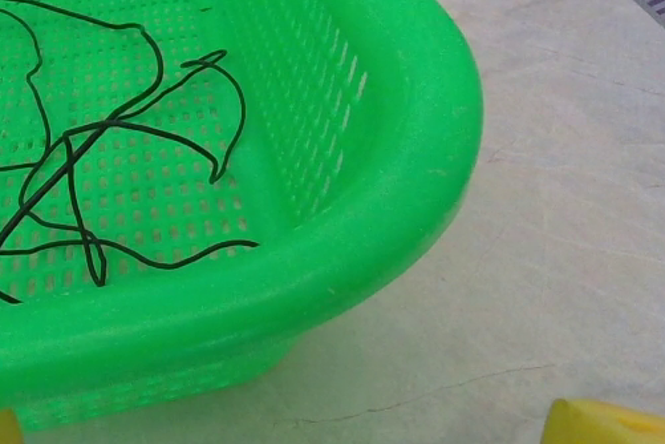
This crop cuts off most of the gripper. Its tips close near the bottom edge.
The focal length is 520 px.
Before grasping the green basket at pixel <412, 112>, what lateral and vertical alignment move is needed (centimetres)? 2.6 centimetres to the right, 4.9 centimetres up.
